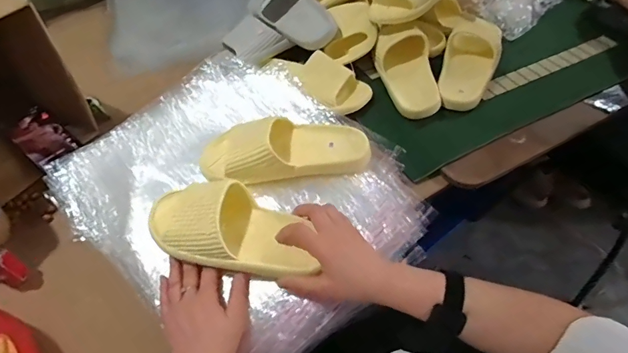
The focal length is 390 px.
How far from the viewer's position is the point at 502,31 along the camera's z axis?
0.911 m

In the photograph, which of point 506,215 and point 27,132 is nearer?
point 27,132

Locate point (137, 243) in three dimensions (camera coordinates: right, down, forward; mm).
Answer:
(-244, 92, 540)

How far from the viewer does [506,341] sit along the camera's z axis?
0.418 metres

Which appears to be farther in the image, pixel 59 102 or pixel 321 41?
pixel 321 41

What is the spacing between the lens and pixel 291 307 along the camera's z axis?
48.9cm

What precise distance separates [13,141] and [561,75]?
1056 millimetres

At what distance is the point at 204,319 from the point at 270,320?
3.18 inches

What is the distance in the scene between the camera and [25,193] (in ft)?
2.049

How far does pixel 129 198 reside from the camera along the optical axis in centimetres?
57.4

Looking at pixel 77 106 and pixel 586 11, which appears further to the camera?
pixel 586 11

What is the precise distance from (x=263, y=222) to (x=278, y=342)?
0.151 m

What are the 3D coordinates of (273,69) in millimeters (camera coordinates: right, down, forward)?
(-75, -200, 726)

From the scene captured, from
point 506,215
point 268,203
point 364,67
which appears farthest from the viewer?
point 506,215

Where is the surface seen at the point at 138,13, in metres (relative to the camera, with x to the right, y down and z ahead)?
(-0.426, -0.395, 0.945)

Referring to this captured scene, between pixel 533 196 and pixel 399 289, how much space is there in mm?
1332

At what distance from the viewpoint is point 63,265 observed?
1.846ft

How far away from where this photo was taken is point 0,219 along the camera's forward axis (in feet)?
1.788

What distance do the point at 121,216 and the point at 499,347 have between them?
0.511 meters

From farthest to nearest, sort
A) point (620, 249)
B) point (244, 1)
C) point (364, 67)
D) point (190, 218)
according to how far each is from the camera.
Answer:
point (620, 249)
point (244, 1)
point (364, 67)
point (190, 218)

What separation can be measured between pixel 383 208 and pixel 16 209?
1.857 ft

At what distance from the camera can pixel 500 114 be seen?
0.753m

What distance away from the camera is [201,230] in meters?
0.483
